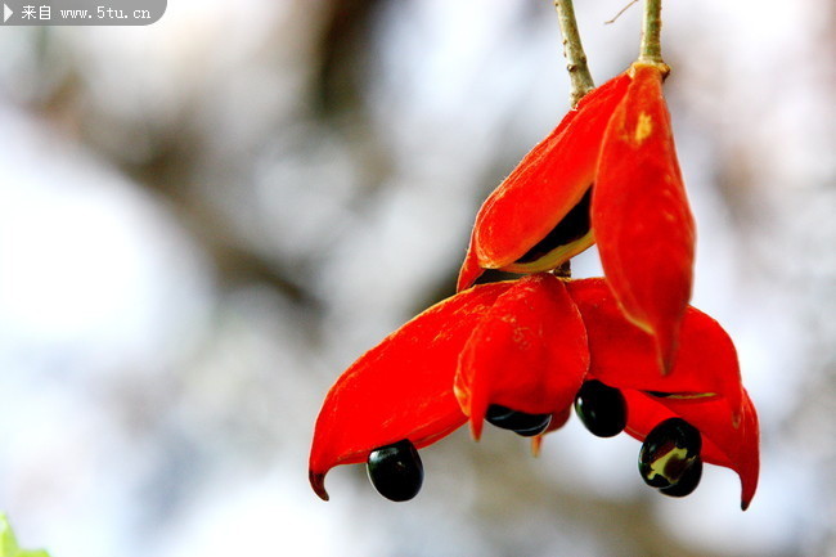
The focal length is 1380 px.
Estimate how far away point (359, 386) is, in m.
0.281
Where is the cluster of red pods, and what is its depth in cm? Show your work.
Position in the image: (563, 320)
Edges: (324, 498), (687, 209)
Size in the image = √((687 − 324)² + (498 − 209)²) = 464 px
Actual size ≈ 9.0 cm
Depth = focal length × actual size / size in the image = 1380 × 9.0 / 464 = 26.8 cm
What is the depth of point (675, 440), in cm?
28.1
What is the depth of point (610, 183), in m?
0.239
